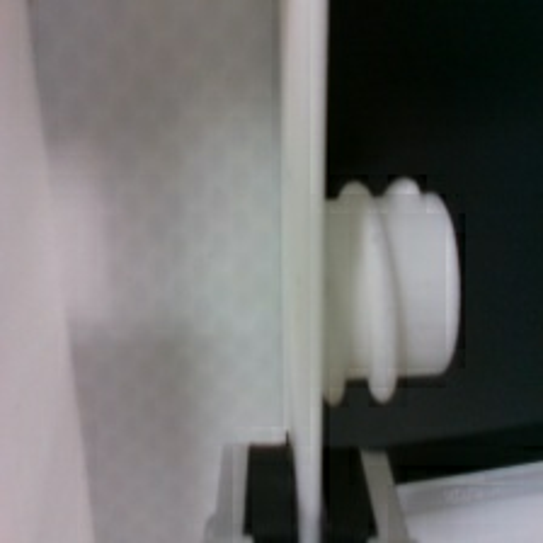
Point (515, 90) — depth? (in millimetres) Format: JSON
Answer: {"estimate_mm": 103}
Give the 3D distance separating point (510, 187) and point (442, 141). (in millimetres) Format: JSON
Answer: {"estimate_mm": 22}
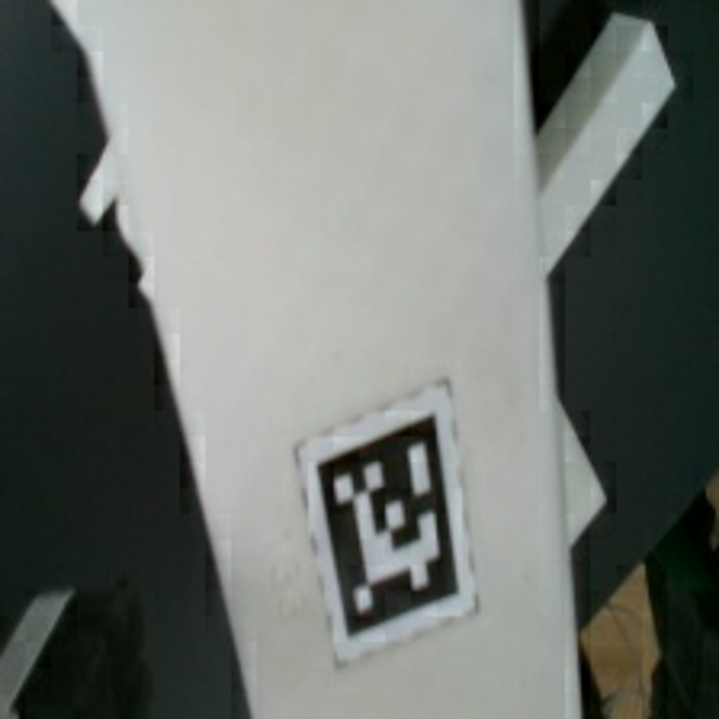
Point (521, 537) — depth? (in millimetres) Format: JSON
Answer: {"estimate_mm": 92}
Give the 3D distance separating point (637, 207) and point (688, 255). (in millimetres) Format: JSON
Answer: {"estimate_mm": 35}
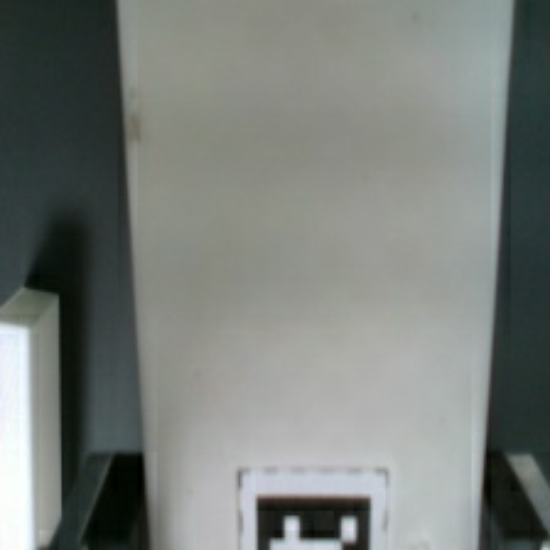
Point (42, 77) — depth? (in millimetres) Format: JSON
Answer: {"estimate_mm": 207}
Give the 3D distance separating point (28, 330) and point (499, 359). (in millimetres) Format: JSON
Answer: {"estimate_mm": 276}
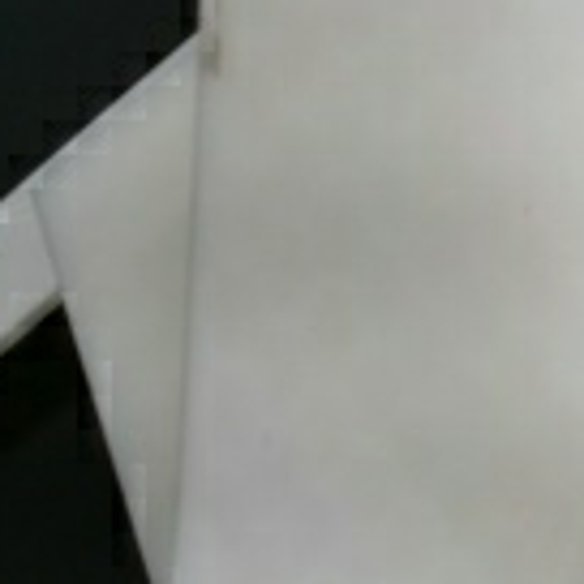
Point (152, 272) — depth? (in millimetres) Format: JSON
Answer: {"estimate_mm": 110}
Give the 3D distance separating point (208, 401) and point (427, 225). (in millimetres) Format: JSON
Answer: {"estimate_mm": 27}
